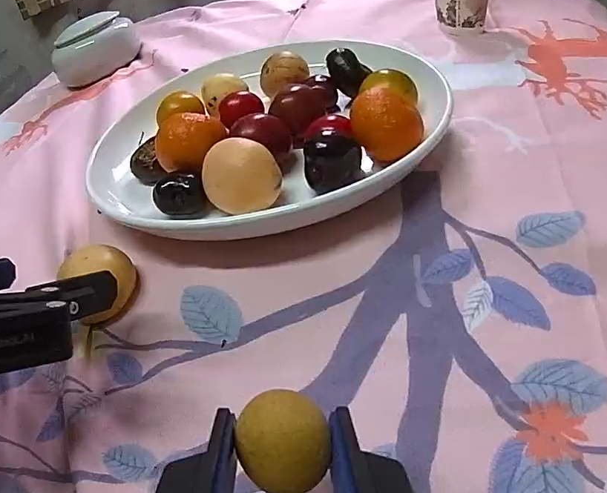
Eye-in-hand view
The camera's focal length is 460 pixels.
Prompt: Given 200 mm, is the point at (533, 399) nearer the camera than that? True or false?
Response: true

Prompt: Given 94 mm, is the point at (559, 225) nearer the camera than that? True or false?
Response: false

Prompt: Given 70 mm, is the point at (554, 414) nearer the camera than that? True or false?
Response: false

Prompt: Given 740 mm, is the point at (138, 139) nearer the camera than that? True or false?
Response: true

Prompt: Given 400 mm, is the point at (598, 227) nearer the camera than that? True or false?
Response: true

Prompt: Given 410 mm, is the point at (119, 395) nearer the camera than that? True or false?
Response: true

